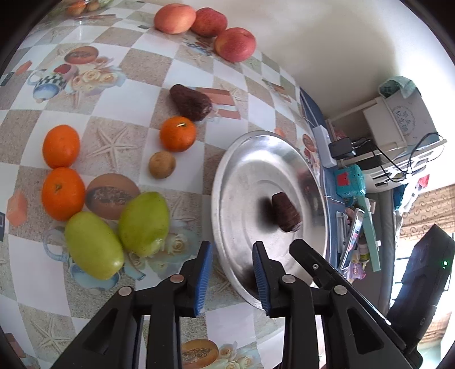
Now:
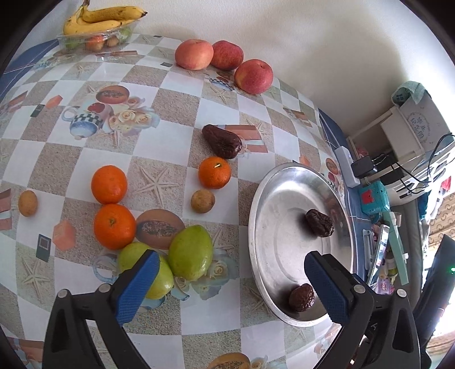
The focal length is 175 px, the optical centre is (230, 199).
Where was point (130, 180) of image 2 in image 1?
[86, 141]
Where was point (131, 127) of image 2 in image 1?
[94, 86]
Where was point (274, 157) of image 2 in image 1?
[247, 125]
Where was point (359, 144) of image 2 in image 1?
[338, 128]
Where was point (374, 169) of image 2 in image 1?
[353, 152]
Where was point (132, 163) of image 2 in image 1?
[90, 124]
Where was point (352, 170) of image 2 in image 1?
[329, 150]
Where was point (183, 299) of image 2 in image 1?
[139, 278]
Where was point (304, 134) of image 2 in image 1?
[282, 107]
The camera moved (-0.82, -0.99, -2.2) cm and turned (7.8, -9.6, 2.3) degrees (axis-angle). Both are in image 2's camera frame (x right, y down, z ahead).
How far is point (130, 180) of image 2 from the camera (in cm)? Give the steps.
Same point in image 1: (86, 141)
Lens distortion: too large to triangulate
Depth ≈ 15.8 cm
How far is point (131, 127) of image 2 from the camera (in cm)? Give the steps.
Same point in image 1: (94, 86)
Lens distortion: too large to triangulate
Depth ≈ 17.3 cm
